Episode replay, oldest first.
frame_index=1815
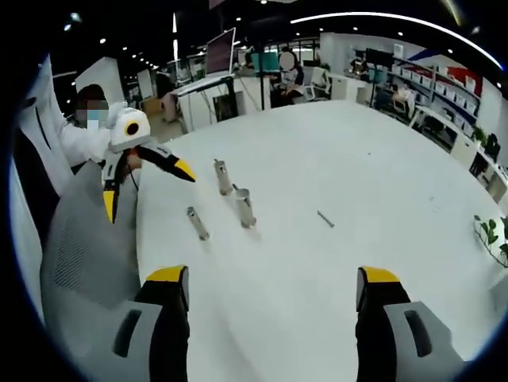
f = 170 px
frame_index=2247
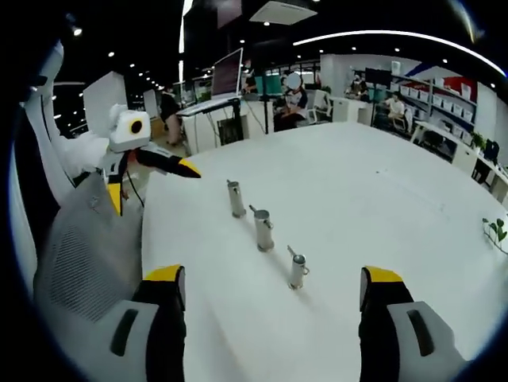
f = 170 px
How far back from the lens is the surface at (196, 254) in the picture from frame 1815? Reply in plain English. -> The range from the camera to the surface at (196, 254) in the picture from frame 1815 is 8.9 inches.
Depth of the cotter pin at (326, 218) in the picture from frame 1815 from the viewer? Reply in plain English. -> The camera is separated from the cotter pin at (326, 218) in the picture from frame 1815 by 10.1 inches.
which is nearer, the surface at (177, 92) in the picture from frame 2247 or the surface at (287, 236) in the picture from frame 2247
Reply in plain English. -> Of the surface at (177, 92) in the picture from frame 2247 and the surface at (287, 236) in the picture from frame 2247, the one in front from the camera's view is the surface at (287, 236) in the picture from frame 2247.
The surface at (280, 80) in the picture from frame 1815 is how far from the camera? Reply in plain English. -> The camera sees the surface at (280, 80) in the picture from frame 1815 at a depth of 79.8 inches.
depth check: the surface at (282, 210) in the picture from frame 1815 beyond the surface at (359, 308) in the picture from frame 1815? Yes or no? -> yes
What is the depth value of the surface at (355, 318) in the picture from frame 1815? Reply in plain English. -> The distance between the lens and the surface at (355, 318) in the picture from frame 1815 is 5.6 inches.
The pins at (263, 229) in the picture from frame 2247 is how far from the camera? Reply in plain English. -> The estimated depth of the pins at (263, 229) in the picture from frame 2247 from the camera is 8.4 inches.
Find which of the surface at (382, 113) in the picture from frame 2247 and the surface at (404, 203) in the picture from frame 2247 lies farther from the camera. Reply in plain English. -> Of the surface at (382, 113) in the picture from frame 2247 and the surface at (404, 203) in the picture from frame 2247, the more remote from the camera is the surface at (382, 113) in the picture from frame 2247.
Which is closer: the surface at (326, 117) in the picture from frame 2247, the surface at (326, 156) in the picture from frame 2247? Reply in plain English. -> Weighing the surface at (326, 117) in the picture from frame 2247 against the surface at (326, 156) in the picture from frame 2247 for camera distance, the nearer is the surface at (326, 156) in the picture from frame 2247.
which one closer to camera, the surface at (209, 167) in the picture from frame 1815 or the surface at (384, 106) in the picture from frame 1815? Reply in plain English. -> The nearer to the camera, of the surface at (209, 167) in the picture from frame 1815 and the surface at (384, 106) in the picture from frame 1815, is the surface at (209, 167) in the picture from frame 1815.
